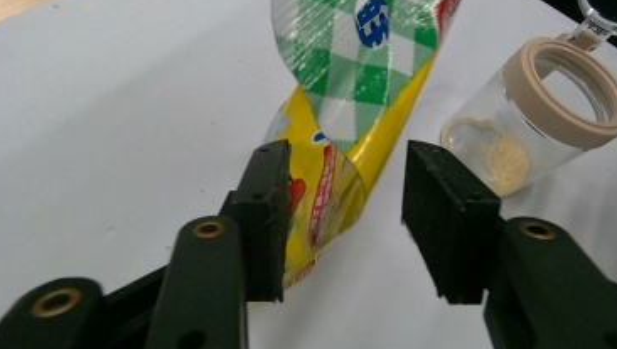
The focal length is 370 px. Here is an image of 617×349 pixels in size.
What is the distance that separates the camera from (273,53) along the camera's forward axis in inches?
11.67

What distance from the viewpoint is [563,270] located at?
6.0cm

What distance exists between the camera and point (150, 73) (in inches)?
10.14

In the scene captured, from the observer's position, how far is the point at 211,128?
250mm

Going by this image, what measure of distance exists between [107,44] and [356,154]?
0.756 ft

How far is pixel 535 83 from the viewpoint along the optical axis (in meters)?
0.213

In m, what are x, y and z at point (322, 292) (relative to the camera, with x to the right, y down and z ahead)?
(0.009, 0.070, 0.219)

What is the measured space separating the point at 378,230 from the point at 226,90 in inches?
5.83

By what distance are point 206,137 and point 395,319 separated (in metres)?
0.168

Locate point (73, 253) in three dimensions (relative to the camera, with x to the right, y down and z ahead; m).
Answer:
(-0.125, 0.042, 0.194)

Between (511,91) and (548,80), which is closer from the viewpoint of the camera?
(511,91)

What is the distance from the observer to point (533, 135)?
226mm

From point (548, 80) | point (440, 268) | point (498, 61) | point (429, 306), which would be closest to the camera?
point (440, 268)

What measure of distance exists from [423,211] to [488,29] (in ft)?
1.250

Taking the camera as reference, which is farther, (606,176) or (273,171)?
(606,176)

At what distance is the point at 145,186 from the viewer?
0.220m

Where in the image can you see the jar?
[545, 122]

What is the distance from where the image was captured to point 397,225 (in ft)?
0.829

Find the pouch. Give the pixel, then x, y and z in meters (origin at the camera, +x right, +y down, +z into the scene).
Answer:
(359, 64), at (0.016, -0.033, 0.110)
